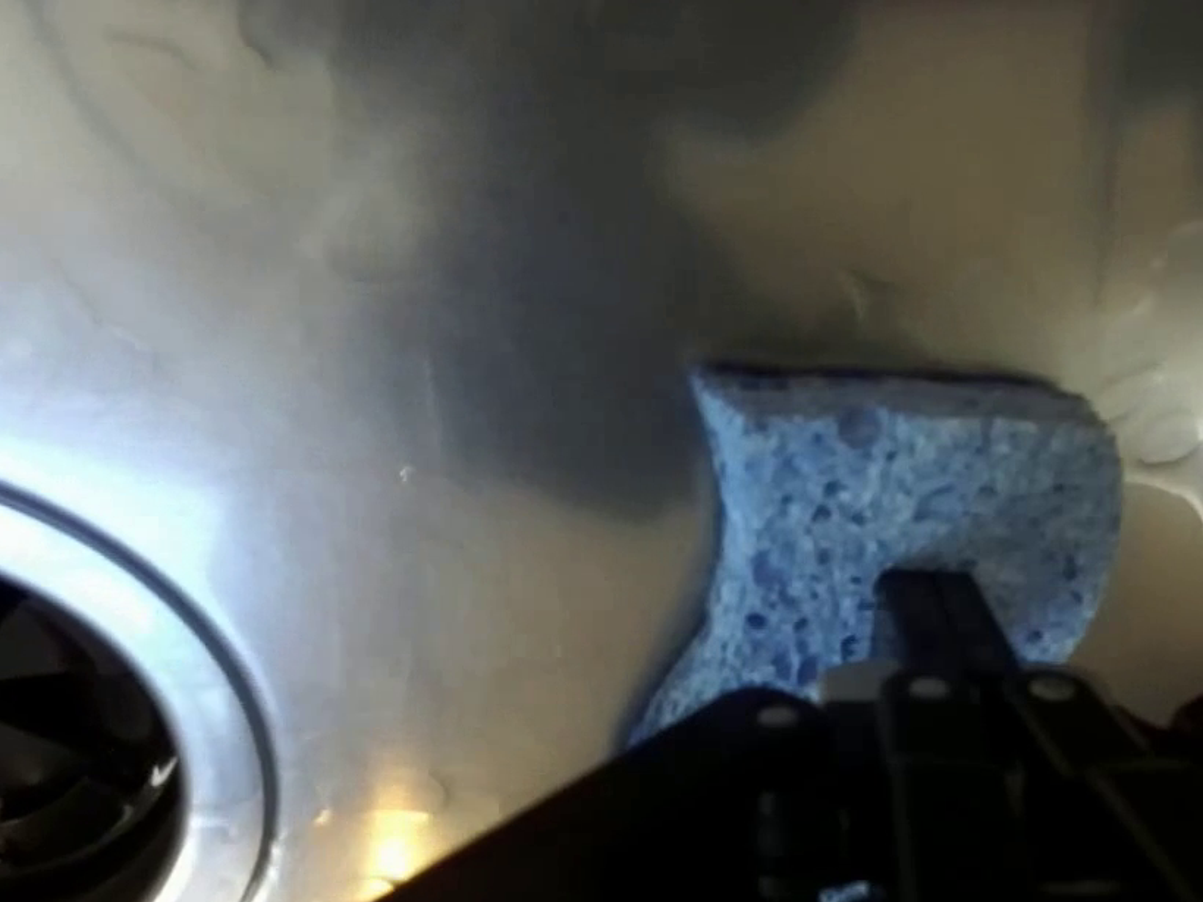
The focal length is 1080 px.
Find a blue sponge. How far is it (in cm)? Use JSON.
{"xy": [911, 493], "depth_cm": 16.5}
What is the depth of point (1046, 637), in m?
0.182
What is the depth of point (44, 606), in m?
0.188
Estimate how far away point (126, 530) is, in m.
0.154
